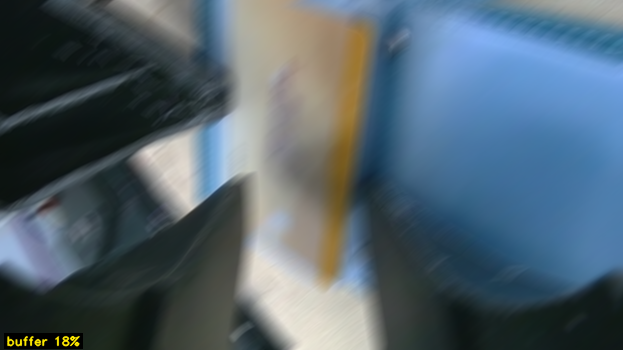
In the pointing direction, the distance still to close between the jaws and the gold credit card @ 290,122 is 2 cm.
